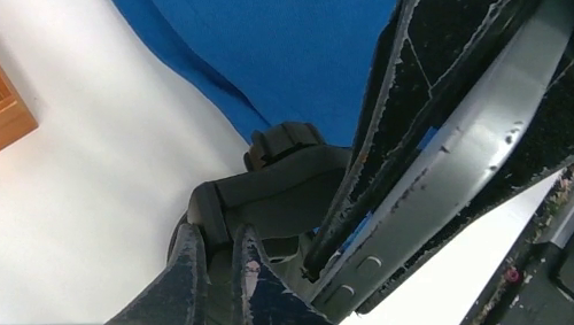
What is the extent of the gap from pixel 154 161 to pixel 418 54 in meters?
0.288

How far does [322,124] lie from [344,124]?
1.8 cm

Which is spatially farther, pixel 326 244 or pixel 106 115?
pixel 106 115

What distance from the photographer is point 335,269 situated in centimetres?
10.3

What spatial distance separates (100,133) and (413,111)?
30.2cm

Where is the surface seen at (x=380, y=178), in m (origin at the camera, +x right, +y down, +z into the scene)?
(0.020, 0.004, 0.111)

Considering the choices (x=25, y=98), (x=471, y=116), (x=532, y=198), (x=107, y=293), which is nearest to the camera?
(x=471, y=116)

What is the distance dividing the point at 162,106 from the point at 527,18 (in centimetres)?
31.3

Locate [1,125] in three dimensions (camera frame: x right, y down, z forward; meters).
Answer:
(-0.192, -0.025, 0.314)

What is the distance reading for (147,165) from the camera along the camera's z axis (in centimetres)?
35.7

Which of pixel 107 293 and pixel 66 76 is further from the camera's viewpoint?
pixel 66 76

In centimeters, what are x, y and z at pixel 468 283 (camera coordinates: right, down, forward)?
(13.2, 8.9, 37.8)

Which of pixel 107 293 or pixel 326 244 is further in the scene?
pixel 107 293

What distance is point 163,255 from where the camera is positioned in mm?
342

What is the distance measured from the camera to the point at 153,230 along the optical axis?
1.133 ft

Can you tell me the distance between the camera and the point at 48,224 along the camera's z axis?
33.3 centimetres

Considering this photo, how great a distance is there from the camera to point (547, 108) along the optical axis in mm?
94

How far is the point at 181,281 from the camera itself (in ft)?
0.315

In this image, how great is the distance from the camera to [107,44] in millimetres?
376

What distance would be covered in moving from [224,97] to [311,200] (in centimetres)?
23.3

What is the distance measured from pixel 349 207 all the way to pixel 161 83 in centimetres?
29.1

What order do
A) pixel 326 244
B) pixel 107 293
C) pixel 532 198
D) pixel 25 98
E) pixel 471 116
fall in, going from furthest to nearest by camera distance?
pixel 532 198
pixel 25 98
pixel 107 293
pixel 326 244
pixel 471 116

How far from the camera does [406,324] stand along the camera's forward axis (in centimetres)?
36.1
